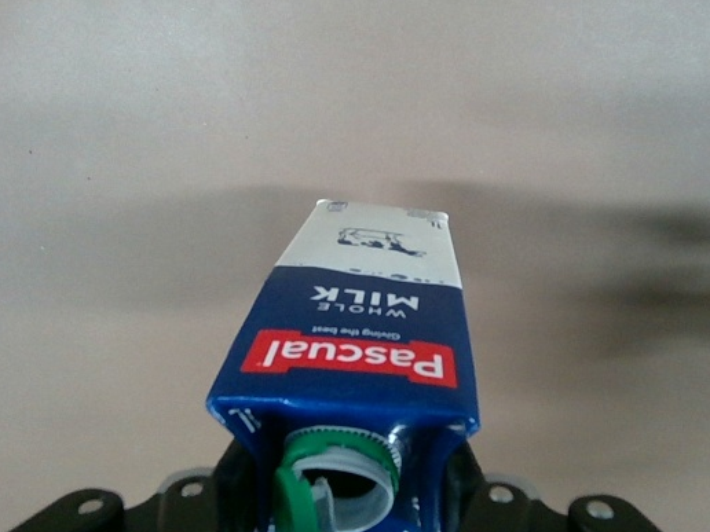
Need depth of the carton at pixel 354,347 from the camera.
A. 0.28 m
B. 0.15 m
B. 0.15 m
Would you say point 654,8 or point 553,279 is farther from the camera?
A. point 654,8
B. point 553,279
B. point 553,279
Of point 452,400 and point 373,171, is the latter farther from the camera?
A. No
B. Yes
B. Yes
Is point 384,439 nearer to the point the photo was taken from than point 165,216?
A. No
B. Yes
B. Yes
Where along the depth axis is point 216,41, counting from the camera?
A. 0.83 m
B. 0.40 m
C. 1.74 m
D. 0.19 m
B. 0.40 m
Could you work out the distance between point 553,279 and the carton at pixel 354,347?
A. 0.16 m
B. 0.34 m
B. 0.34 m
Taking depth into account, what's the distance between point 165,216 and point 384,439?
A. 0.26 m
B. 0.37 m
B. 0.37 m
